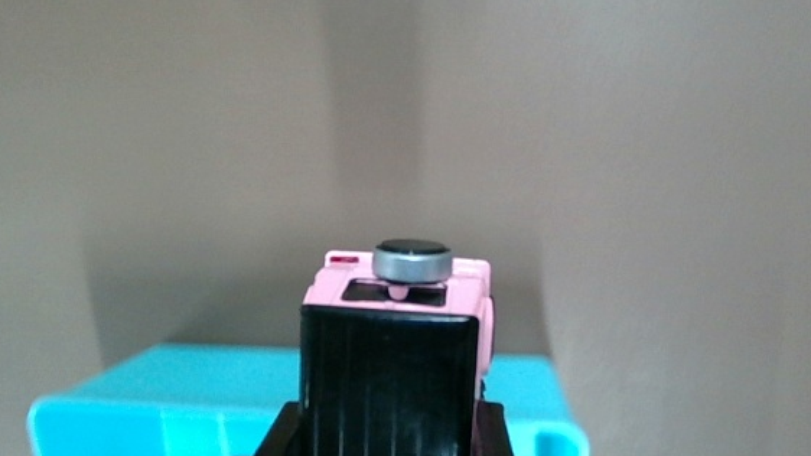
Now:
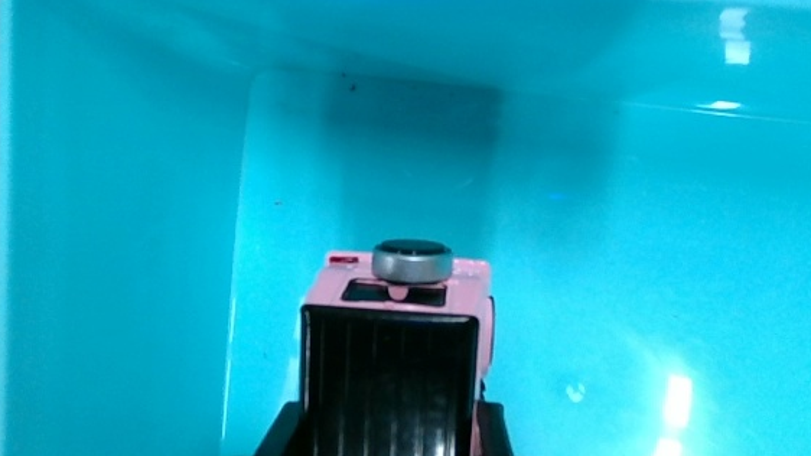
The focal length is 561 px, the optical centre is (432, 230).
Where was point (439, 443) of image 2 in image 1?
moved
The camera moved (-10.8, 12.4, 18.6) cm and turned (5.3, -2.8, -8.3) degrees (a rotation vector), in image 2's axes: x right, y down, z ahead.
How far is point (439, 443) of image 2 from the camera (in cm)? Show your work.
In image 1: it moved, so can't triangulate
Estimated depth ≈ 14.2 cm
